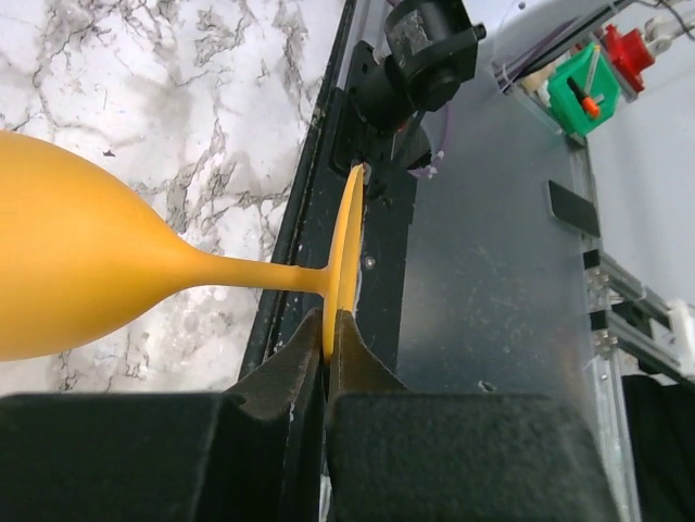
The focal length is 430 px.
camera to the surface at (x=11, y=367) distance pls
Roughly 9.2in from the viewpoint.

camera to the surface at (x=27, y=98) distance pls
Roughly 11.0in from the viewpoint.

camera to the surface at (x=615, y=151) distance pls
Roughly 97.0in from the viewpoint.

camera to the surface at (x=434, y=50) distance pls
Roughly 14.0in from the viewpoint.

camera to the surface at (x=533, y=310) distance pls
Roughly 22.7in from the viewpoint.

